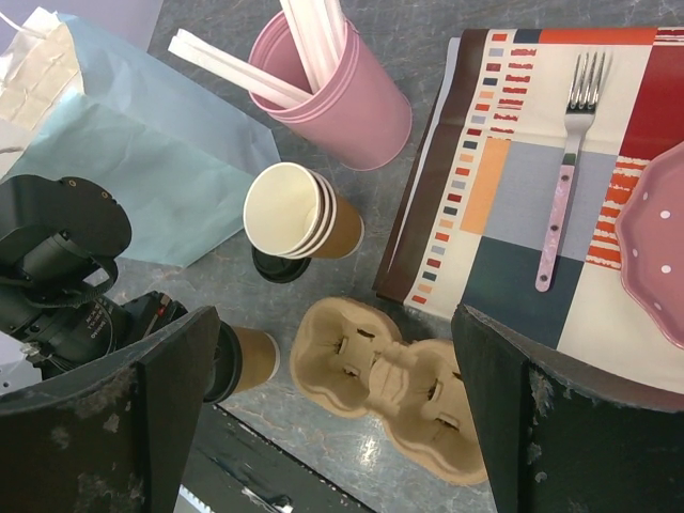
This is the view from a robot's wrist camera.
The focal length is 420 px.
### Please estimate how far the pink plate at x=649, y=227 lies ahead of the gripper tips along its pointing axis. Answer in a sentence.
In the pointing direction, the distance still to close between the jaws and the pink plate at x=649, y=227 is 155 millimetres.

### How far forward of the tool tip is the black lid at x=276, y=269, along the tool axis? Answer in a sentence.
Along the gripper's pointing direction, the black lid at x=276, y=269 lies ahead of the fingertips by 241 millimetres.

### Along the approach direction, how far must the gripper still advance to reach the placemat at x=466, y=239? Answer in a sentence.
In the pointing direction, the distance still to close between the jaws and the placemat at x=466, y=239 is 202 millimetres.

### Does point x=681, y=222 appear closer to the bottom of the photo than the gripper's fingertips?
No.

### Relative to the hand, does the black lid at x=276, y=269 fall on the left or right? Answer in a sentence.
Relative to the gripper, the black lid at x=276, y=269 is on the left.

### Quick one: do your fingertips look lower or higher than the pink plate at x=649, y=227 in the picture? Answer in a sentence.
In the picture, the fingertips appear lower than the pink plate at x=649, y=227.

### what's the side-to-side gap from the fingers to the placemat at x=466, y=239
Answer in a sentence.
In the left-right direction, the placemat at x=466, y=239 is displaced from the claw by 130 millimetres right.

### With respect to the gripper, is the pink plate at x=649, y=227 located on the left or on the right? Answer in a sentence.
With respect to the fingers, the pink plate at x=649, y=227 is located on the right.

